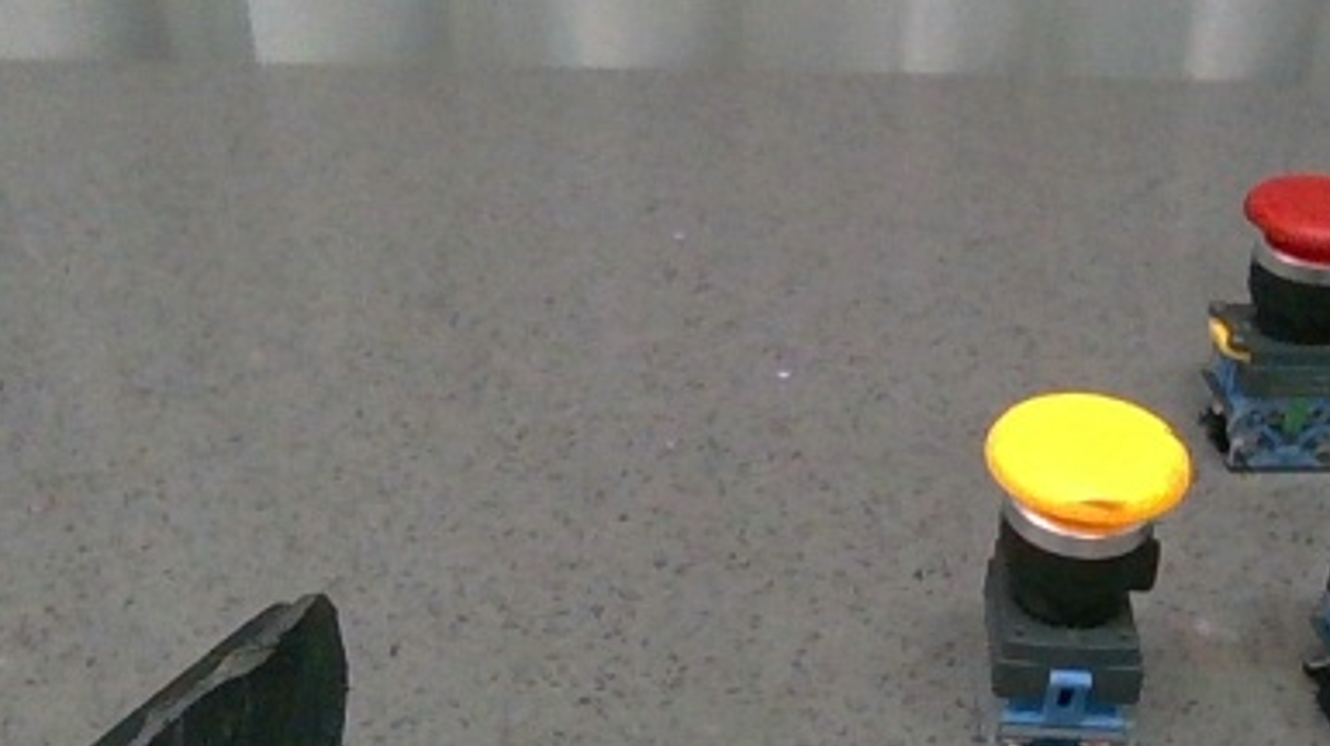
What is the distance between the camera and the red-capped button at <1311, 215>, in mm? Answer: 360
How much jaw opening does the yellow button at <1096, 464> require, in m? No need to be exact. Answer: 0.04
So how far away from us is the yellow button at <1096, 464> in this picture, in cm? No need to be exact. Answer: 26
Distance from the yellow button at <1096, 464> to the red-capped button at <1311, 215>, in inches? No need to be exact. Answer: 5
